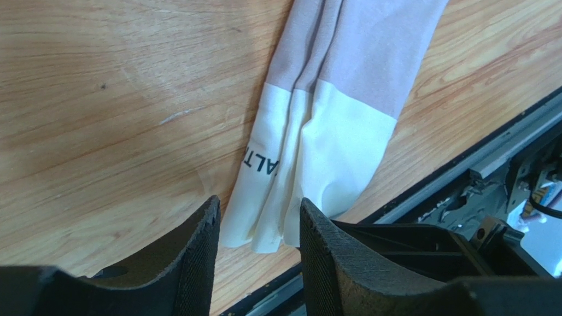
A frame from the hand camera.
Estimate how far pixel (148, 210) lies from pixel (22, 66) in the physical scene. Roughly 67 mm
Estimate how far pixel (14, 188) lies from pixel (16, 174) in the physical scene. Roughly 5 mm
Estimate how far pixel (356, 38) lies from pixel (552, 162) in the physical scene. Roughly 341 mm
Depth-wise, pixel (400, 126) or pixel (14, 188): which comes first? Pixel (14, 188)
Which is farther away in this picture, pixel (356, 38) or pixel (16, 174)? Pixel (356, 38)
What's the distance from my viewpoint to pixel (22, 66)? Roughly 96 mm
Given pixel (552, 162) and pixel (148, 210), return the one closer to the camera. Pixel (148, 210)
